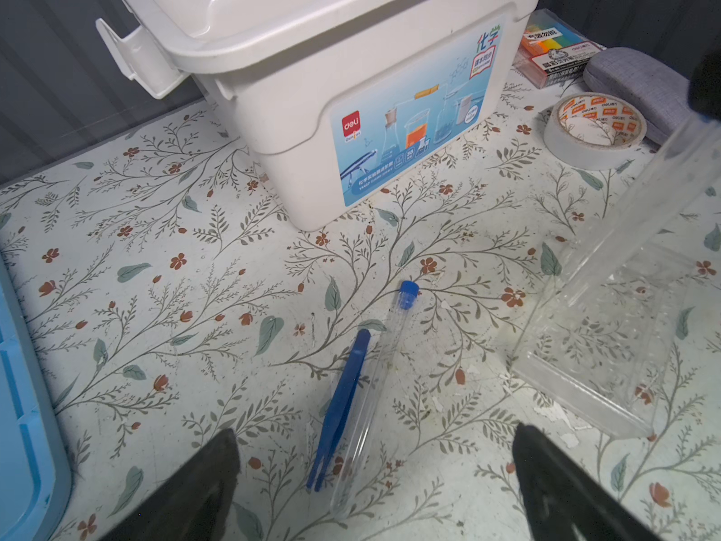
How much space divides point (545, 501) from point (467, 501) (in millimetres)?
139

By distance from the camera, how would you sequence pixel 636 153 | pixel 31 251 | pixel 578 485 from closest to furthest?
1. pixel 578 485
2. pixel 636 153
3. pixel 31 251

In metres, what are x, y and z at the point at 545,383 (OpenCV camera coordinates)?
(0.129, 0.073, 0.204)

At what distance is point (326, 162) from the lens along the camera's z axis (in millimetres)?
241

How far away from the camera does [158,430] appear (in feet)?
0.769

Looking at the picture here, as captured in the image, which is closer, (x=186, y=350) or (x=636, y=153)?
(x=186, y=350)

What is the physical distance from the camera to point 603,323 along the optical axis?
0.754ft

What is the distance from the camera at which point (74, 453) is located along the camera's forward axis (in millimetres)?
234

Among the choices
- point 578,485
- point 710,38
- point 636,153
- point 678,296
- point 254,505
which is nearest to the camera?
point 578,485

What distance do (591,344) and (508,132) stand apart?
237mm

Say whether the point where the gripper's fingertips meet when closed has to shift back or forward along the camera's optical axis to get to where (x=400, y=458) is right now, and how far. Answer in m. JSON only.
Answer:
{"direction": "forward", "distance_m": 0.112}

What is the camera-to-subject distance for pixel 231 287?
28.7 cm

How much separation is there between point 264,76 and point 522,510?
11.20 inches

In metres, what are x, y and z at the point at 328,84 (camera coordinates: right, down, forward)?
(-0.020, -0.111, 0.194)

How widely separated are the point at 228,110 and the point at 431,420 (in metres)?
0.231

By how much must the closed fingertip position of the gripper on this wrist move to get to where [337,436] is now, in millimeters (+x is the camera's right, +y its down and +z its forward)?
(-20, 58, 121)

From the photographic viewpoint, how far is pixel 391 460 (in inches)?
8.12

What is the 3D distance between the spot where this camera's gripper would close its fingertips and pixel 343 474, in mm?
137

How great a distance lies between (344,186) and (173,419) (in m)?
0.220

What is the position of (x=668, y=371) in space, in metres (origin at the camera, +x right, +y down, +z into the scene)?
(0.225, 0.069, 0.209)

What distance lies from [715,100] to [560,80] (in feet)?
1.202

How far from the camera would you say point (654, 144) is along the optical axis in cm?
31.1

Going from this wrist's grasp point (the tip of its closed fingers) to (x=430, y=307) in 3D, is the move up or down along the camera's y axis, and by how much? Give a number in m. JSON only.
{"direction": "up", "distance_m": 0.022}

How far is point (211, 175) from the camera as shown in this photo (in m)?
0.363

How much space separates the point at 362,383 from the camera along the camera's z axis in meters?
0.233

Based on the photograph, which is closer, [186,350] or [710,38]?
[186,350]
